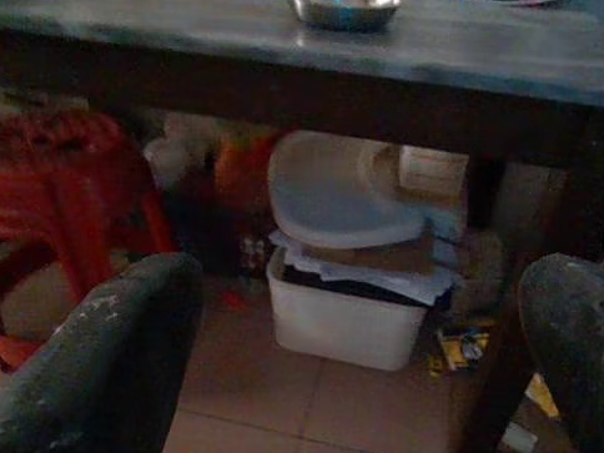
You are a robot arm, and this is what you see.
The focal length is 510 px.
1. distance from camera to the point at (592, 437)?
Approximately 7 cm.
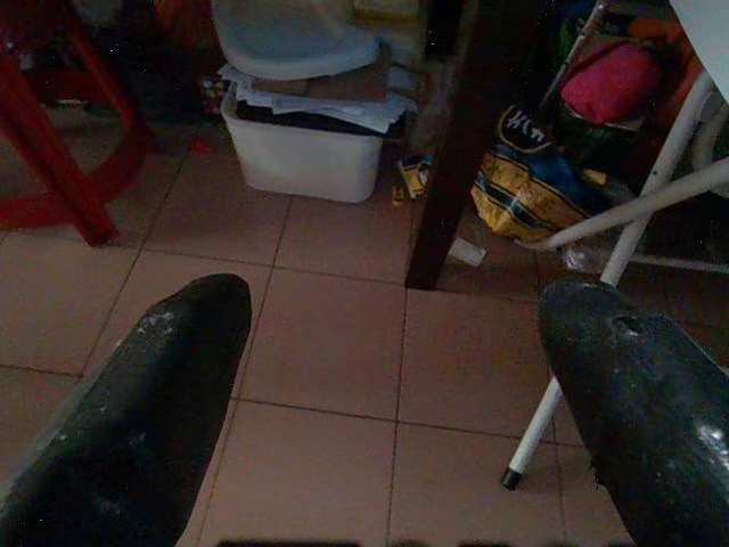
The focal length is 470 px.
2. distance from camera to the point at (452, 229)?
Approximately 77 cm.
